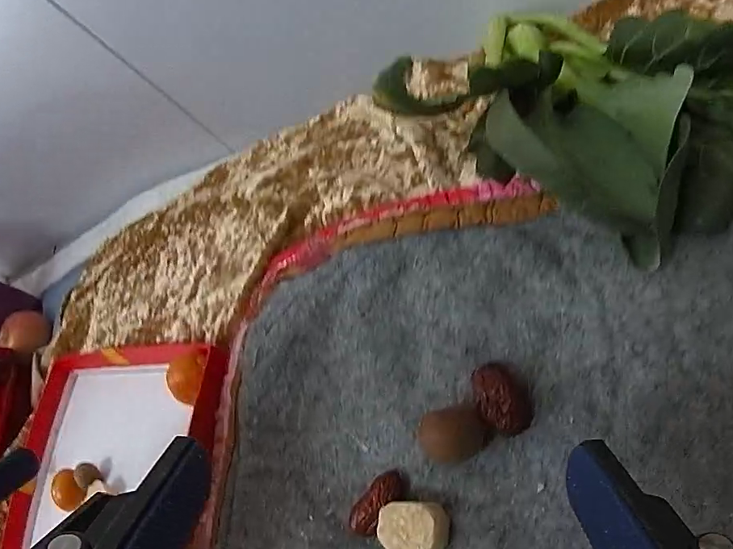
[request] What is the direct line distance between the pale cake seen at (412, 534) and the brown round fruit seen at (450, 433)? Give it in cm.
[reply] 4.3
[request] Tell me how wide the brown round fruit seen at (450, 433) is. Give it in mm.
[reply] 27
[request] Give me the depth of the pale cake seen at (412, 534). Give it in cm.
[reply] 17.7
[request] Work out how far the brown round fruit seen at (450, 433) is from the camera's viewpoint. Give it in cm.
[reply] 18.1
